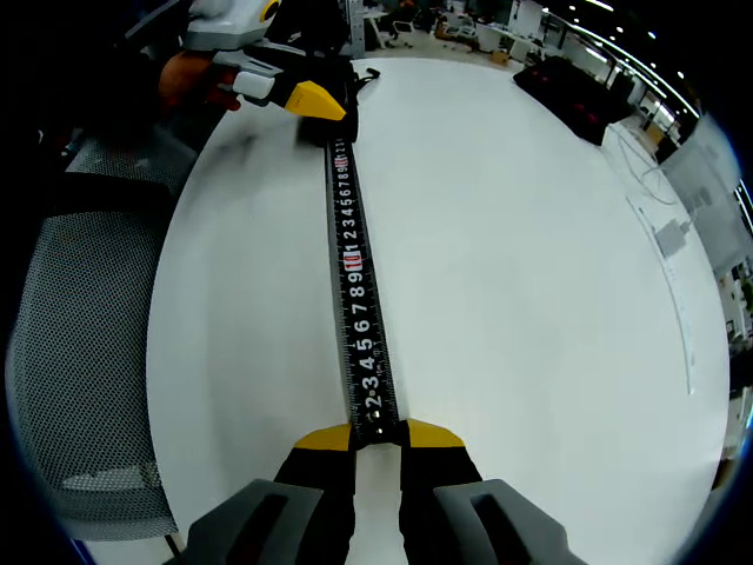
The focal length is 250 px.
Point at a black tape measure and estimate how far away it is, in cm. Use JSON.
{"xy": [365, 358], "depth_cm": 11.8}
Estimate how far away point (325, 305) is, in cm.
15.0
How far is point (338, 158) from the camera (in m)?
0.175
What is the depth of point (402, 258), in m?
0.158
